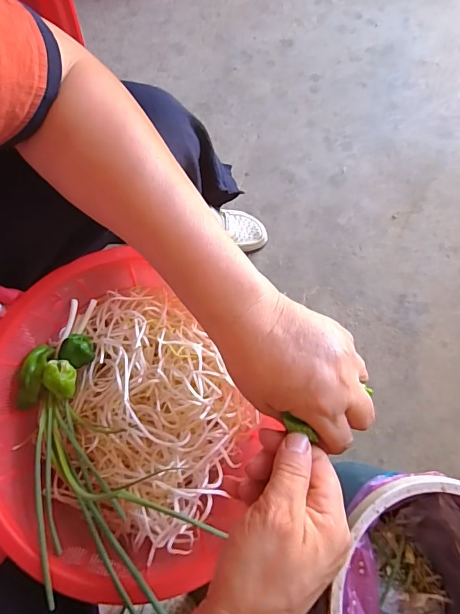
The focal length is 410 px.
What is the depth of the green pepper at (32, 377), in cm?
43.0
